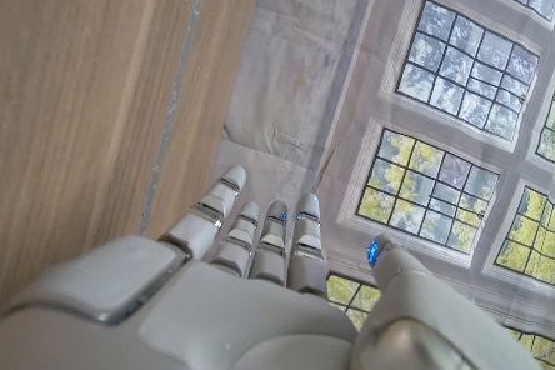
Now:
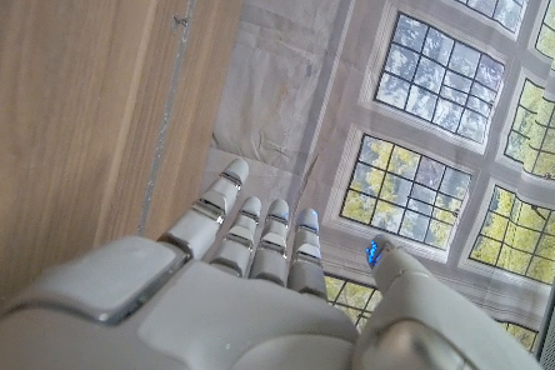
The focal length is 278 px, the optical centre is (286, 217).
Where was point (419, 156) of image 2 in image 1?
[443, 153]
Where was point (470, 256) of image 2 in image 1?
[496, 262]
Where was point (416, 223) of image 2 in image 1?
[438, 224]
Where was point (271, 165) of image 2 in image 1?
[285, 159]
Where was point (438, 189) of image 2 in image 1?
[462, 188]
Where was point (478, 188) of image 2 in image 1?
[506, 188]
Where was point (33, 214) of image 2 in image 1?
[7, 186]
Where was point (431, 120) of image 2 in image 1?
[457, 115]
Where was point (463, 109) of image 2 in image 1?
[491, 103]
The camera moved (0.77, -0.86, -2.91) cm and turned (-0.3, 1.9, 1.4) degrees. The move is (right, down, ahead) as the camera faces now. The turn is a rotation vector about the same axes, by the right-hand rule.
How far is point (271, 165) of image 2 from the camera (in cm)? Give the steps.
Same point in image 1: (285, 159)
Lens distortion: small
With the camera's turn undone = (285, 159) rotated by (0.3, -1.9, -1.4) degrees = (274, 158)
Disparity in y = 158 - 165 = -7 px, too small to triangulate
Estimated depth ~ 55.9 cm
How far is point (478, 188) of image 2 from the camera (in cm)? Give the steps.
Same point in image 1: (506, 188)
Lens distortion: small
With the camera's turn undone = (506, 188) rotated by (0.3, -1.9, -1.4) degrees = (491, 182)
Disparity in x = 491 - 478 = 13 px
Pixels from centre = 491 - 286 = 205 px
Depth = (focal length * move right - pixels from centre * move ahead) / disparity = (278 * 0.77 - 205 * (-2.91)) / 13 = (214.06 - (-596.55)) / 13 = 810.61 / 13 = 62.4 cm
